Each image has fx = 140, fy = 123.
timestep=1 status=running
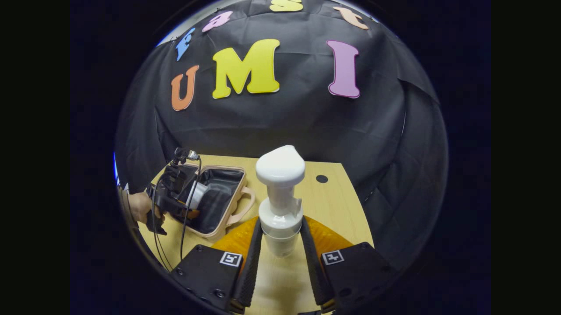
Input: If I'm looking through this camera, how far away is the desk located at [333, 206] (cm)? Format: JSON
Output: {"value_cm": 49.0}
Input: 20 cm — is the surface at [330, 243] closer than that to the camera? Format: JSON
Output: {"value": true}
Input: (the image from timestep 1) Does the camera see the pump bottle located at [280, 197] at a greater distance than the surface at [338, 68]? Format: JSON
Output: {"value": false}
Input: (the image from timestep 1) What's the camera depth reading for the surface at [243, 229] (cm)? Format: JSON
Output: {"value_cm": 11.6}
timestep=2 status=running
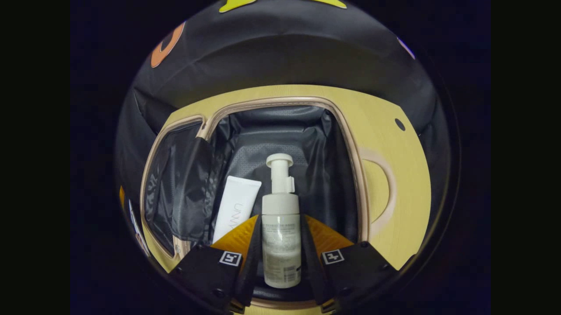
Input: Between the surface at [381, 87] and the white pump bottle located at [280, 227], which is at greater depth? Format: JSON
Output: {"value": "surface at [381, 87]"}
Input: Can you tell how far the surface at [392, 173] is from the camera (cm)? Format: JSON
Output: {"value_cm": 23.9}
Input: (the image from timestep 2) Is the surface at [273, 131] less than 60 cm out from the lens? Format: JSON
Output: {"value": true}
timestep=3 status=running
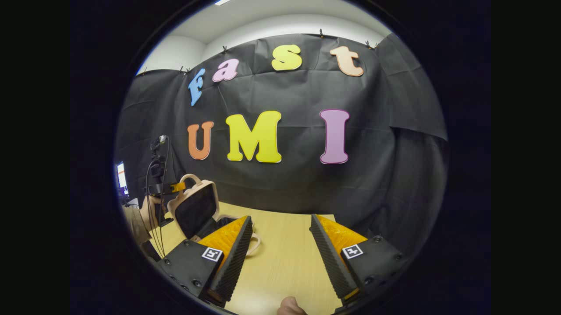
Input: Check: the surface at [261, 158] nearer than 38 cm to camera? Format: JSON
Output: {"value": false}
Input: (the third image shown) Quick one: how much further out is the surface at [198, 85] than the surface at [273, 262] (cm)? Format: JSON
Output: {"value_cm": 30.8}
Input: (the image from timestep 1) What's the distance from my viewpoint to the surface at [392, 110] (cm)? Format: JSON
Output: {"value_cm": 53.0}
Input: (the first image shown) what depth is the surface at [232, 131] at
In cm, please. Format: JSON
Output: {"value_cm": 68.9}
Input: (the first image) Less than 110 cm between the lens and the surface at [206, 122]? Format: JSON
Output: {"value": true}
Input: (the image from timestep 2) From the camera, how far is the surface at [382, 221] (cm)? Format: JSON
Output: {"value_cm": 20.3}
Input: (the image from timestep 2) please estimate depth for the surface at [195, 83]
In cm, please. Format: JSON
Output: {"value_cm": 30.7}
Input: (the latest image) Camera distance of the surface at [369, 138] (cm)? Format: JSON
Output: {"value_cm": 65.8}
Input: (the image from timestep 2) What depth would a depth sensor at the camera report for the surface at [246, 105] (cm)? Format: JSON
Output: {"value_cm": 25.6}
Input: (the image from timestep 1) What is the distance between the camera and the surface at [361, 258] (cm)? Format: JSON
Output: {"value_cm": 5.8}
